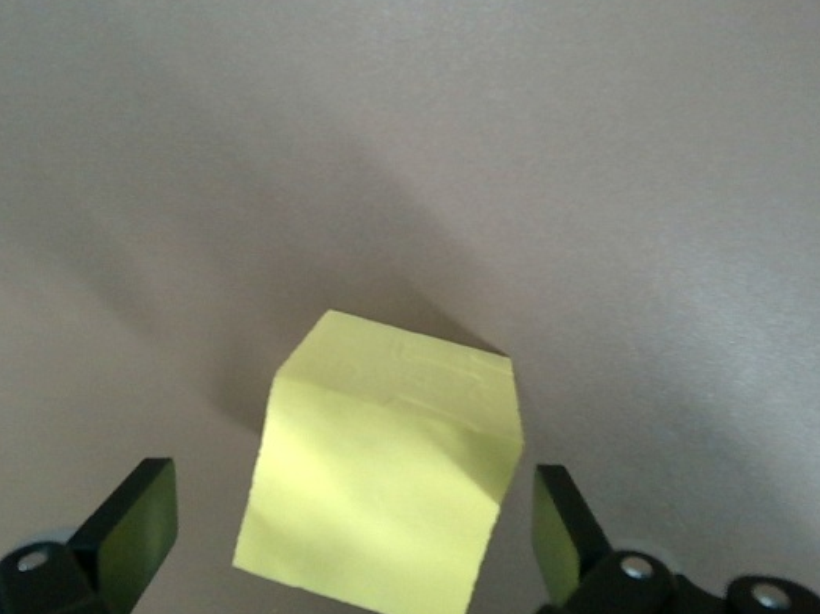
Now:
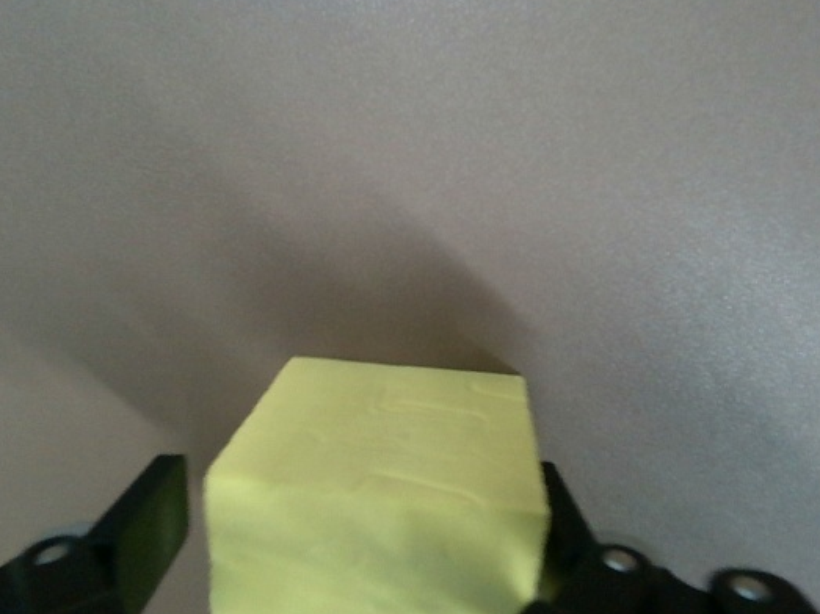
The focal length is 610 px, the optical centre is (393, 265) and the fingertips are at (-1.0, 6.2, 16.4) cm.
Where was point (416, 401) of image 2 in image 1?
[427, 358]
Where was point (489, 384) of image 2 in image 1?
[484, 358]
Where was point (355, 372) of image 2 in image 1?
[379, 329]
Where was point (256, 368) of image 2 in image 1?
[266, 354]
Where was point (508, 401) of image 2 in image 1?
[499, 373]
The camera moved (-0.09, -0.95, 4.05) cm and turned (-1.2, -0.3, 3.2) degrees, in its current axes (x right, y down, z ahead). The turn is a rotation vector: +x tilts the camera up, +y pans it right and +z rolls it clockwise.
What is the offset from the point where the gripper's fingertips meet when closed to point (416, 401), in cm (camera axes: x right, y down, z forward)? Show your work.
Match in image 1: (427, 358)
Lens distortion: small
Without the rotation = (427, 358) rotated by (1.2, 0.3, -3.2) degrees = (435, 343)
Disparity in y = 343 - 401 = -58 px
Pixels from centre = 343 - 265 = 78 px
Depth = (focal length * move down - pixels from centre * move ahead) / disparity = (610 * (-0.95) - 78 * 4.05) / (-58) = (-579.5 - 315.9) / (-58) = -895.4 / (-58) = 15.4 cm
Right of the camera = (x - centre x) * depth / focal length = (416 - 393) * 15.4 / 610 = 0.6 cm
Down from the camera = (y - centre y) * depth / focal length = (401 - 265) * 15.4 / 610 = 3.4 cm
From the fingertips = (right, down, depth) - fingertips = (0.6, 3.4, 15.4) - (-1.0, 6.2, 16.4) = (1.6, -2.8, -1.0) cm
Would the fingertips close on that exact spot? no
